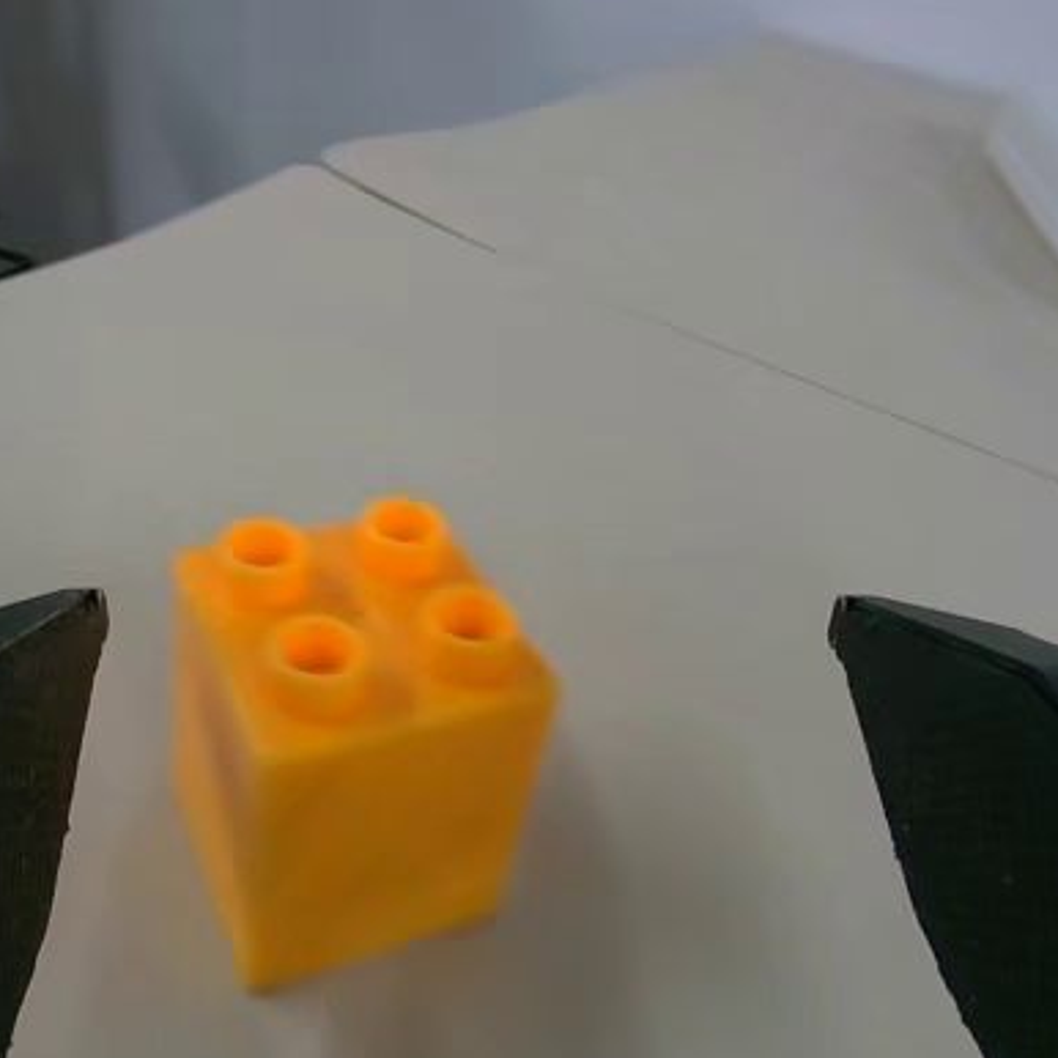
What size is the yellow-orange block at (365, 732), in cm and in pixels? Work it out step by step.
Actual size: about 5.1 cm
Endpoints: (297, 528), (433, 936)
Size in the image = sqrt((433 - 297)^2 + (936 - 528)^2) = 430 px
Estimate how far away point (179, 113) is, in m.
0.84
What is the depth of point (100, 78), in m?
0.84
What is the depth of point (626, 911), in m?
0.13
